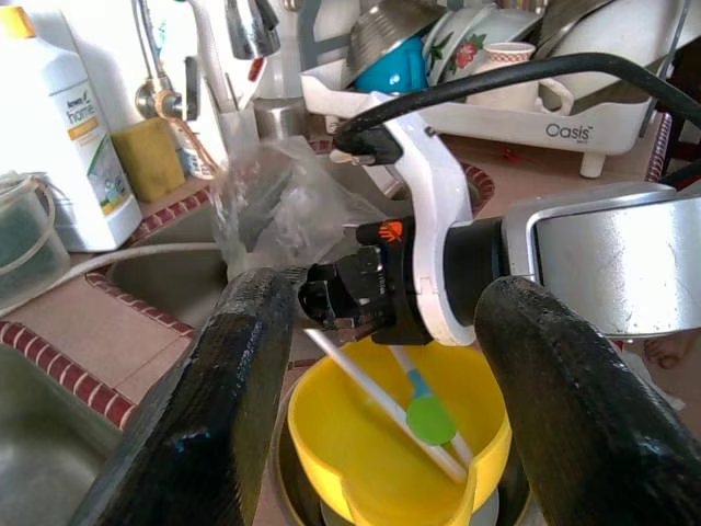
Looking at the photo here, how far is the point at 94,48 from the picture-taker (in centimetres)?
50.3

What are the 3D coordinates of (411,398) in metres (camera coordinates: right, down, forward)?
(0.031, 0.075, 0.236)

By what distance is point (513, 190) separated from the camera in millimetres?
523

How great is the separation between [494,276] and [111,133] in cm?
53.5

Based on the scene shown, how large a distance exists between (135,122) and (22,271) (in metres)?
0.255

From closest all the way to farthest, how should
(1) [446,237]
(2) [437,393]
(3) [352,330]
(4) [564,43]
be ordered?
(1) [446,237] → (3) [352,330] → (2) [437,393] → (4) [564,43]

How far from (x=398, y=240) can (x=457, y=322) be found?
0.044 m

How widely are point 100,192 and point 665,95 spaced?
471mm

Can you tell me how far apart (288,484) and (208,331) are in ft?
0.637

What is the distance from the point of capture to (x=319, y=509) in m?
0.230

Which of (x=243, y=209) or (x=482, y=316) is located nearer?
(x=482, y=316)

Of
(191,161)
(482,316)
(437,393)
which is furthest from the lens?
(191,161)

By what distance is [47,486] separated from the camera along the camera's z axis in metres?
0.418

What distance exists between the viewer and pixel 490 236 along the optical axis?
0.176m

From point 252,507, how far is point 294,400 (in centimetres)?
15.4

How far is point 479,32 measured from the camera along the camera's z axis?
603 millimetres

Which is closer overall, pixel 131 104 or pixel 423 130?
pixel 423 130

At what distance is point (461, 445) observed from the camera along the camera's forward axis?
0.694ft

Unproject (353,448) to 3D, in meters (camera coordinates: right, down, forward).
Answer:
(-0.001, 0.101, 0.235)

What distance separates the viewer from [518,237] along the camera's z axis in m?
0.166

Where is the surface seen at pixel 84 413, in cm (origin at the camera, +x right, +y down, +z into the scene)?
(-20.9, 12.0, 34.1)

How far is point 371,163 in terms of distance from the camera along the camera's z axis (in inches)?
7.93

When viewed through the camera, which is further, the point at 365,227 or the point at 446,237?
the point at 365,227
